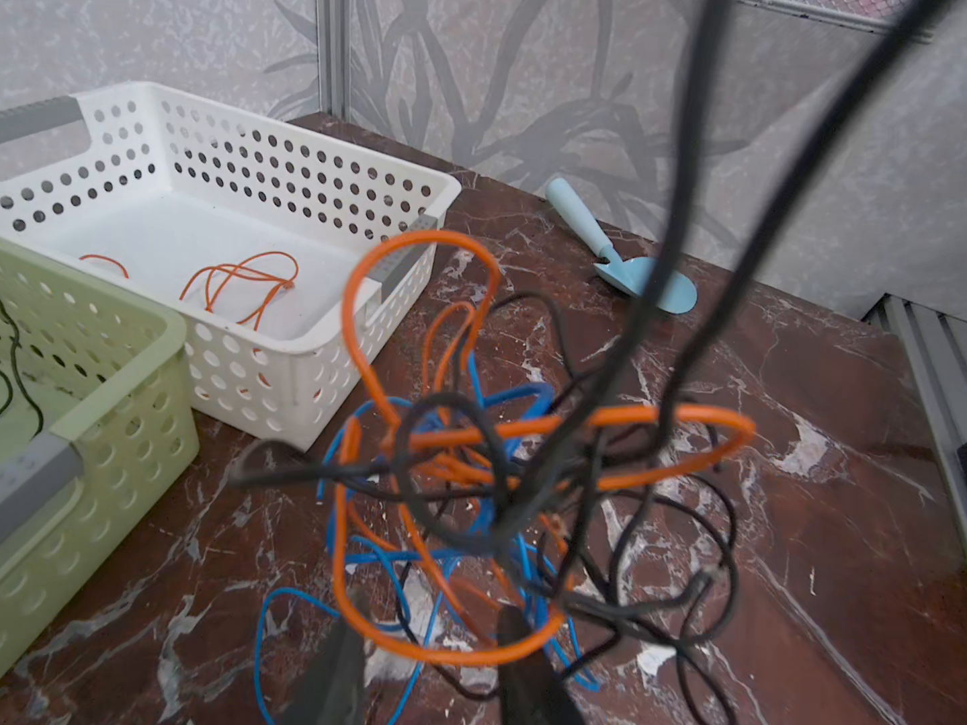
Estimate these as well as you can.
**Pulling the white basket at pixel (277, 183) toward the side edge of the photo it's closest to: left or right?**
left

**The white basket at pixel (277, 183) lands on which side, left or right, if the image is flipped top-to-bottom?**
left

